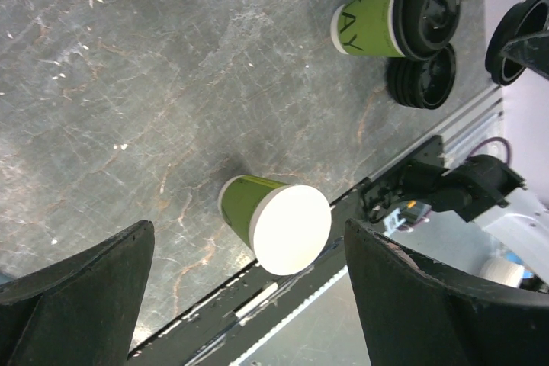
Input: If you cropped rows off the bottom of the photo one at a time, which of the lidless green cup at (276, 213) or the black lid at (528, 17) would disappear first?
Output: the lidless green cup
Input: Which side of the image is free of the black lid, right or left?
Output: left
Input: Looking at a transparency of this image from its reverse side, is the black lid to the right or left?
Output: left
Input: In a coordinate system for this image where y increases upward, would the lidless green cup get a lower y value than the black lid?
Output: yes
